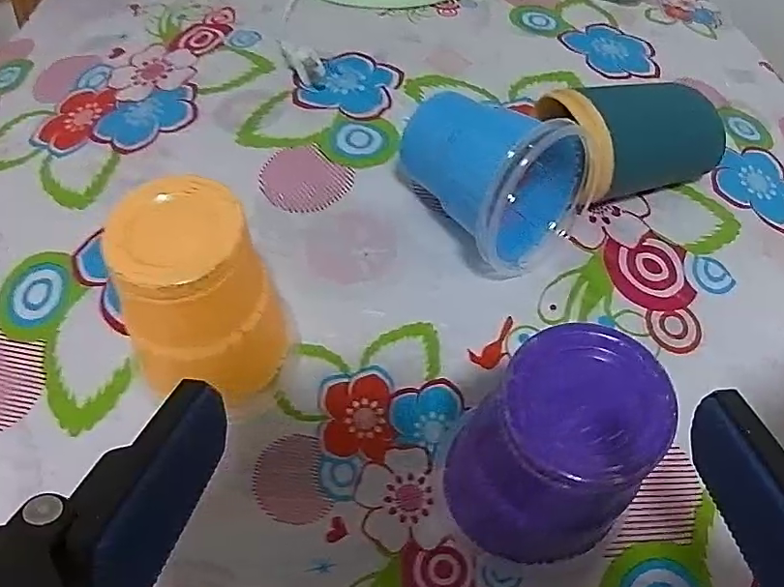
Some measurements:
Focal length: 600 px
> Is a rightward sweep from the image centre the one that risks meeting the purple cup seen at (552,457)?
Yes
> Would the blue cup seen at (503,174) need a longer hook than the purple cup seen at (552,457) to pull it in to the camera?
Yes
